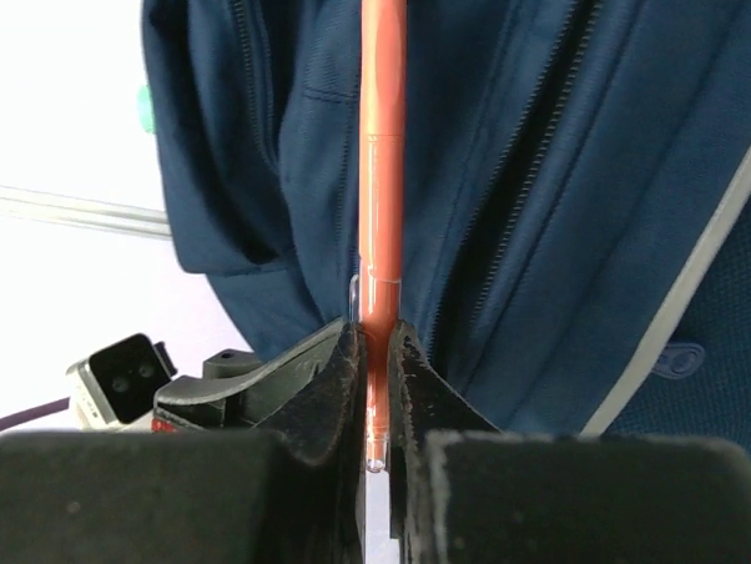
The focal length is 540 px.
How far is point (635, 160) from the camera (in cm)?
14.0
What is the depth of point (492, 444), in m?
0.034
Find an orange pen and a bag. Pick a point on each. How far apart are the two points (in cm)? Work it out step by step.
Orange pen: at (383, 9), depth ~ 12.5 cm
Bag: at (640, 95), depth ~ 13.0 cm
Gap across the image ~ 6.5 cm
Depth gap = 13.0 - 12.5 = 0.5 cm
Straight-line distance = sqrt(gap across the image**2 + depth gap**2) = sqrt(6.5**2 + 0.5**2) = 6.5 cm
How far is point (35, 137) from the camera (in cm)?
66.5
